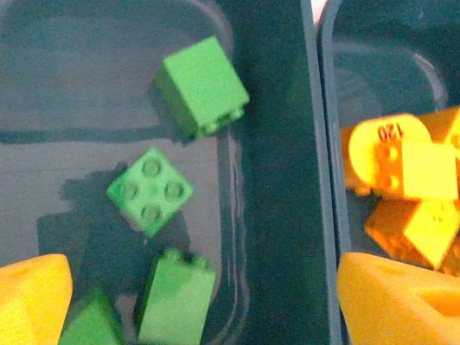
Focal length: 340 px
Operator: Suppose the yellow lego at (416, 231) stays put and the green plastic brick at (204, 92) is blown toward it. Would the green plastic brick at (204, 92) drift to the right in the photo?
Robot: yes
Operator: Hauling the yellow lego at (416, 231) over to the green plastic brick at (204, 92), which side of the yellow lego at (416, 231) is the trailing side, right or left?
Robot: right
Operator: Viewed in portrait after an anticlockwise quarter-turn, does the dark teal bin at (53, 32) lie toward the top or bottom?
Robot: bottom
